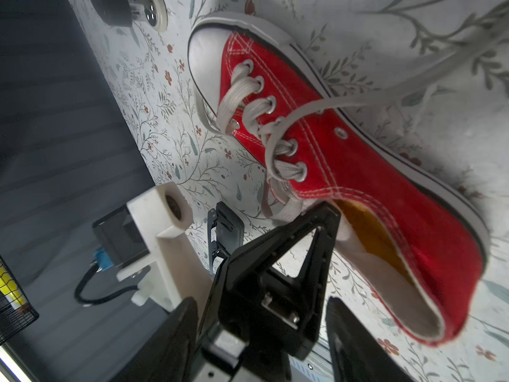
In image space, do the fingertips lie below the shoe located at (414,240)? Yes.
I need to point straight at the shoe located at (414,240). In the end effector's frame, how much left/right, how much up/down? It's 7.1 cm right and 2.1 cm up in the gripper's frame.
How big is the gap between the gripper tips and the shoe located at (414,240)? 7.6 cm, roughly.
